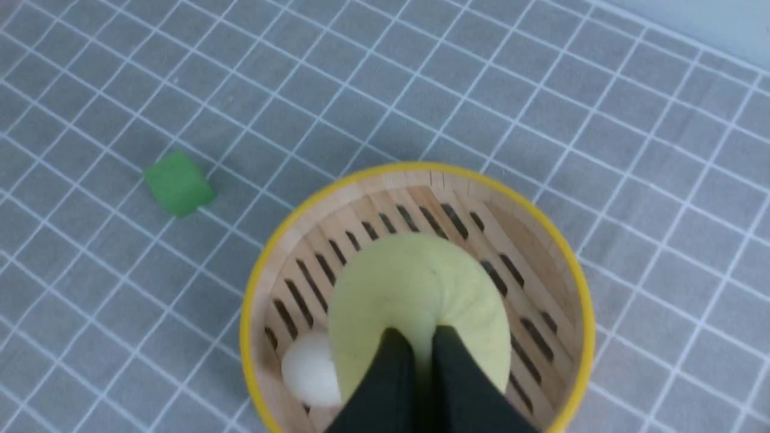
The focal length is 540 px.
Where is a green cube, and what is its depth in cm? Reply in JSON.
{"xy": [175, 179], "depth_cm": 44.1}
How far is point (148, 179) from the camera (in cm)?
44.4
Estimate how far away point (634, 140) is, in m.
0.449
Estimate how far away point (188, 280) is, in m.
0.450
